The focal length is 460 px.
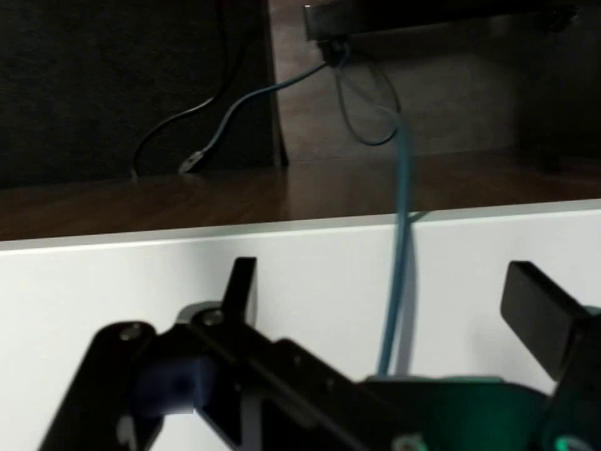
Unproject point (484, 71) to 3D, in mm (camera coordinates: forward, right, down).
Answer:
(1111, 441, -369)

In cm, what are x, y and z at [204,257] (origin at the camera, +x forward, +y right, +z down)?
(32.5, -6.8, 2.3)

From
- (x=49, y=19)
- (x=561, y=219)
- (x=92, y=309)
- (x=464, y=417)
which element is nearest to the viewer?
(x=464, y=417)

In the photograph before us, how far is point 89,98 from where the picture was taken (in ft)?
3.719

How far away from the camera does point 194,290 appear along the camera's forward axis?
331 millimetres

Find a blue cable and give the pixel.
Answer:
(399,250)

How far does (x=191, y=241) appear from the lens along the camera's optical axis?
0.323 meters

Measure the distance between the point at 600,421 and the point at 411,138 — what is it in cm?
112.2

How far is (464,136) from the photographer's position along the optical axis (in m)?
1.142

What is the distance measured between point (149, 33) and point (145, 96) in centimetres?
14.8

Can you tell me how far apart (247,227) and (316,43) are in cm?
83.9

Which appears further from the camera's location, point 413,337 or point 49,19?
point 49,19

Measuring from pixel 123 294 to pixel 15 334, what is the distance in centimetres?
9.5

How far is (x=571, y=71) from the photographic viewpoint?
1101 millimetres

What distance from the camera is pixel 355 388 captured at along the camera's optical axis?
8.5cm

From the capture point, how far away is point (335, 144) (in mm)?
1147

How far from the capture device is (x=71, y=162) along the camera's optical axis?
116.4 cm

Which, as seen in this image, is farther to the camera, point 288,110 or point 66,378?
point 288,110
